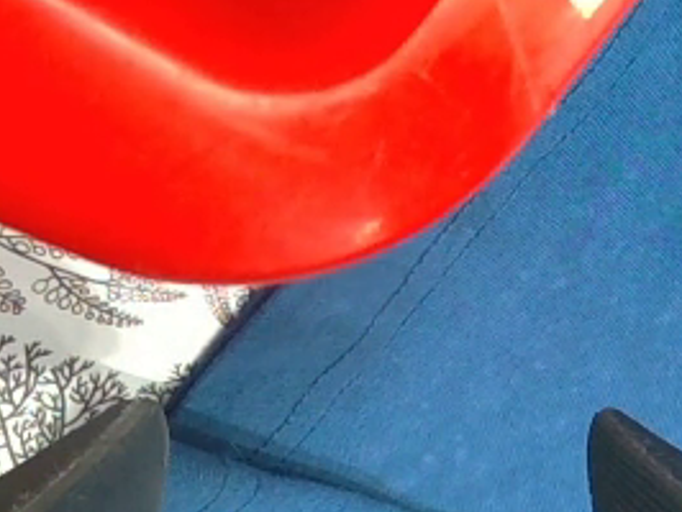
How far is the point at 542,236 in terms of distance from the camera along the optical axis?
18.0cm

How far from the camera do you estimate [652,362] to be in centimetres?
21.2

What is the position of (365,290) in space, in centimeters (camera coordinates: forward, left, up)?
(17.1, -0.4, -0.6)

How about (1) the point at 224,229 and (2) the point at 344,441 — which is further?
(2) the point at 344,441

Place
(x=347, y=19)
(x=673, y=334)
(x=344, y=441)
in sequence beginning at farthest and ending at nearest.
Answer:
(x=673, y=334), (x=344, y=441), (x=347, y=19)

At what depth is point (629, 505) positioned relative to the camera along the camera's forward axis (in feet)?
0.392

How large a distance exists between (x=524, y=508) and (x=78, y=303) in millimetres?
118

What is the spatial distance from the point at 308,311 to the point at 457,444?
53mm

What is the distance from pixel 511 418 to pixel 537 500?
30 mm

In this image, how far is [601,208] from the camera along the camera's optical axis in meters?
0.181

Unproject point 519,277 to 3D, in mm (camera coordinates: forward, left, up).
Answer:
(183, -33, -4)

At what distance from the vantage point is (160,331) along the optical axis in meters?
0.160

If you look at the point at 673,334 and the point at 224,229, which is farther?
the point at 673,334

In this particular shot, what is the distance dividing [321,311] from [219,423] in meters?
0.027

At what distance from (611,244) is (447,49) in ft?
0.452

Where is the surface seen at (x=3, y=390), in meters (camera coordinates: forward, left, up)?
(0.154, 0.051, -0.021)

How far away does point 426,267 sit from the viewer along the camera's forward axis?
0.173m

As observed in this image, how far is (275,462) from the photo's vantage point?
0.184 meters

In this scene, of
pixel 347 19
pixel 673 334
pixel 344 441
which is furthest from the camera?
pixel 673 334

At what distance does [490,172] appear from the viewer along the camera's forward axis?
63 millimetres

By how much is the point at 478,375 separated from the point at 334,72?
0.143 meters

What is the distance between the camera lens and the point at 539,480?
0.218m
